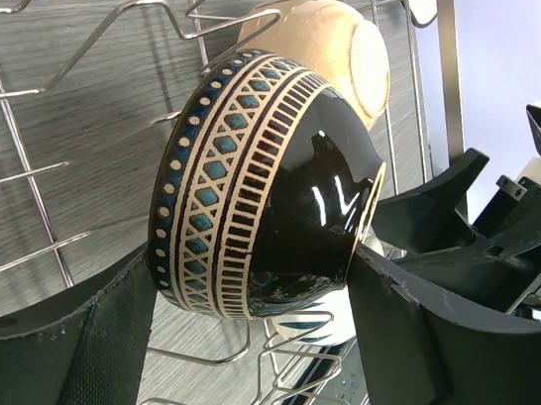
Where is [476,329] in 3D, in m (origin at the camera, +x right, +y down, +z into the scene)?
(0.035, 0.022, 0.067)

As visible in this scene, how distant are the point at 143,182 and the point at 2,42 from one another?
0.09m

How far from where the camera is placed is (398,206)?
1.039ft

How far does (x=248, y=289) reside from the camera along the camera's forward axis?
123 mm

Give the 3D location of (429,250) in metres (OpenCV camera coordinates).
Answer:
(0.133, 0.040, 0.326)

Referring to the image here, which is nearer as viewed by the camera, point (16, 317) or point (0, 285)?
point (16, 317)

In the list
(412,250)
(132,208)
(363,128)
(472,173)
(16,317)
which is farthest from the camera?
(412,250)

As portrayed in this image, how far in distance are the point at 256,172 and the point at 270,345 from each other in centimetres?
23.5

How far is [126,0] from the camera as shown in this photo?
0.21 meters

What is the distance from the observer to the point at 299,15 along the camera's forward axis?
0.19 metres

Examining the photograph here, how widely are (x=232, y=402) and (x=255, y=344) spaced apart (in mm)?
43

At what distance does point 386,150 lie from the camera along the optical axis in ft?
1.65

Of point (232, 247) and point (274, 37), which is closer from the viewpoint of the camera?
point (232, 247)

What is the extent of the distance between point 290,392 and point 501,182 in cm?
23.7

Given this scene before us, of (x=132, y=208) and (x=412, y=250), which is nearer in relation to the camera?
(x=132, y=208)

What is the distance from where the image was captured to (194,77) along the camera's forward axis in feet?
0.81

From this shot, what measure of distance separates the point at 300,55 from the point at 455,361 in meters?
0.15

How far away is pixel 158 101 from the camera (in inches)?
8.85

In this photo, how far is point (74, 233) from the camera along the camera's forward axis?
0.19 m

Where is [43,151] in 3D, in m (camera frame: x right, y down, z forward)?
(-0.104, -0.023, 0.175)

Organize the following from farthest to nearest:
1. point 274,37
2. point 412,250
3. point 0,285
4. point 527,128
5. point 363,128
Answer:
point 527,128, point 412,250, point 274,37, point 0,285, point 363,128

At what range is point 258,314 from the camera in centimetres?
13.4

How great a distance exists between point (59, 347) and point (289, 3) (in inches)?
7.47
